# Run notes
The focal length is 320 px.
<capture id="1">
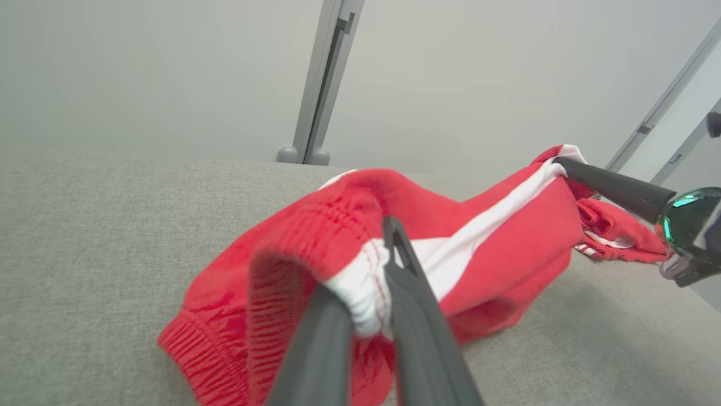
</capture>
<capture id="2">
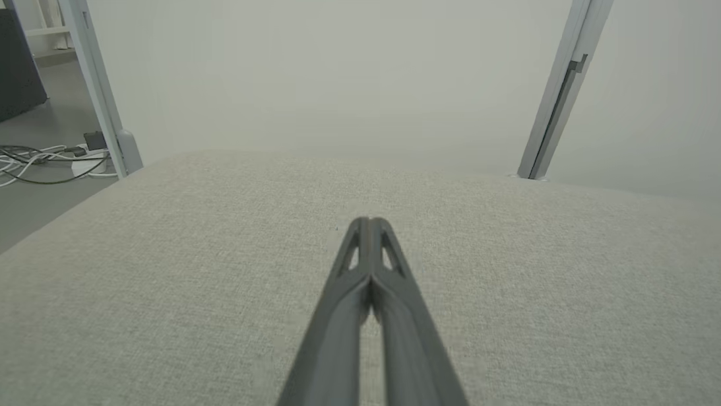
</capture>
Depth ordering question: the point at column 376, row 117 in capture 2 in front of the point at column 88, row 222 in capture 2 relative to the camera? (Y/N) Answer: N
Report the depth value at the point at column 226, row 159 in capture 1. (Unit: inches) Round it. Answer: Looks like 12 inches.
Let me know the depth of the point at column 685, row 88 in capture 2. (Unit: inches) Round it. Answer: Depth: 22 inches.
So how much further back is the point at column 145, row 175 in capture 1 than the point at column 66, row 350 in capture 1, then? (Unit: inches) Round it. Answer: Around 5 inches, I think.
